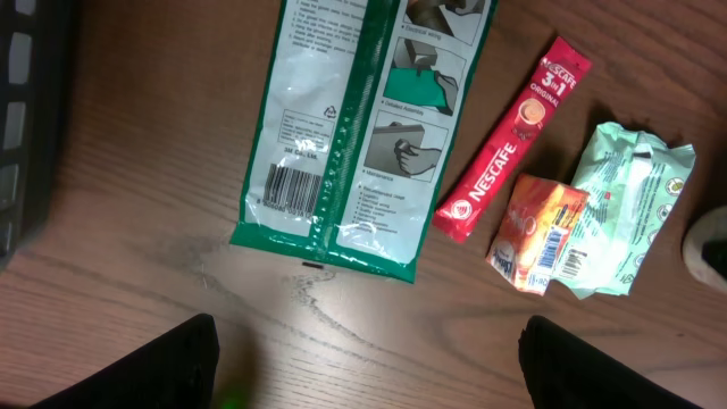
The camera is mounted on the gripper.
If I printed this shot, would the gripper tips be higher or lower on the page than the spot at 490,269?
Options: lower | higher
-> lower
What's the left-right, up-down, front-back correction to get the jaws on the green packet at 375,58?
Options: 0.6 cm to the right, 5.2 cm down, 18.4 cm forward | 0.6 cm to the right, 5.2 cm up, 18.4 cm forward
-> 0.6 cm to the right, 5.2 cm up, 18.4 cm forward
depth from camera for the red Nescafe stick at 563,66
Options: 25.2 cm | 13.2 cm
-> 25.2 cm
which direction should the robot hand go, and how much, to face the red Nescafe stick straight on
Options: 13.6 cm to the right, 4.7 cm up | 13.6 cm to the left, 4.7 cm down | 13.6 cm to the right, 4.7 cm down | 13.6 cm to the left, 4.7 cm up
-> 13.6 cm to the right, 4.7 cm up
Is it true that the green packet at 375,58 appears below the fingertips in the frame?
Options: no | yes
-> no
